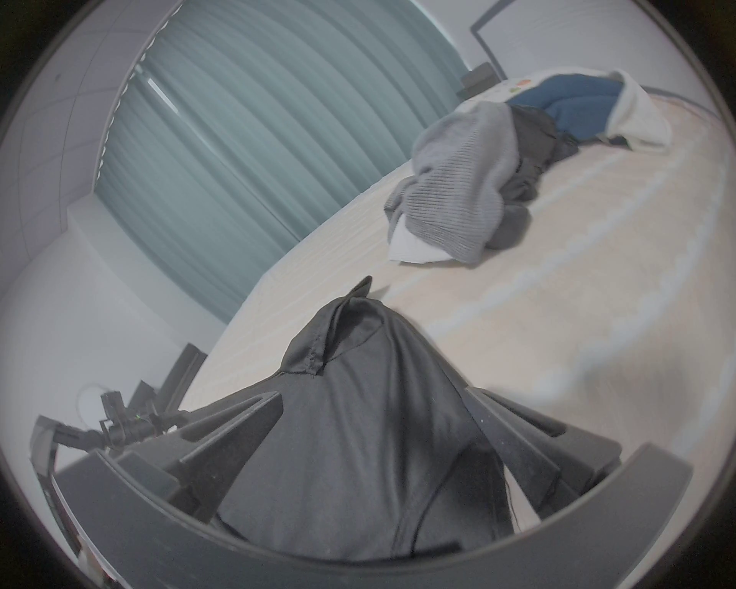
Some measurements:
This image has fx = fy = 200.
pixel (x=490, y=339) distance from lens (millimetres)	123
lens-to-pixel (x=477, y=224) distance (millimetres)	145
pixel (x=424, y=247) depth (millimetres)	194
pixel (x=441, y=144) distance from viewpoint (millimetres)	179
viewer distance to pixel (x=281, y=246) (millimetres)	1553
